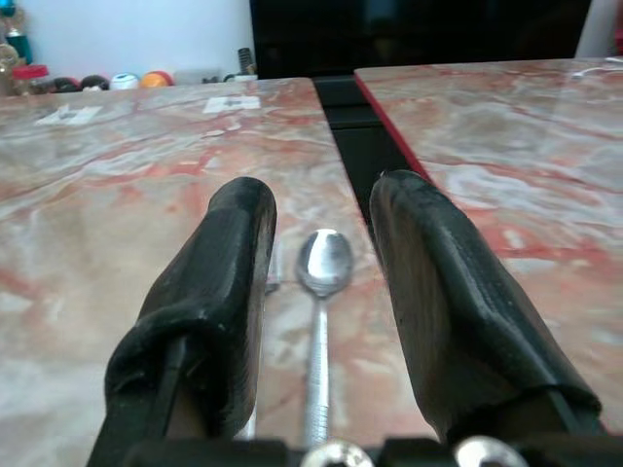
**In this picture, how far from the camera is pixel [111, 269]?**
11.7 in

**Of pixel [425, 232] and pixel [348, 236], which lies nearer to the camera?**
Pixel [425, 232]

**What's the depth to pixel [329, 189]?**
15.7 in

**Pixel [30, 75] vs the spoon at [321, 268]: how much deeper into the scene is the first?**
35.3 in

**Measure how far pixel [30, 75] and the spoon at [321, 268] are from each other.**
52.6 in

**What distance separates pixel [111, 269] from pixel [144, 160]?**
9.2 in

**Compared with pixel [144, 160], is pixel [546, 169] farther from the camera?**
No

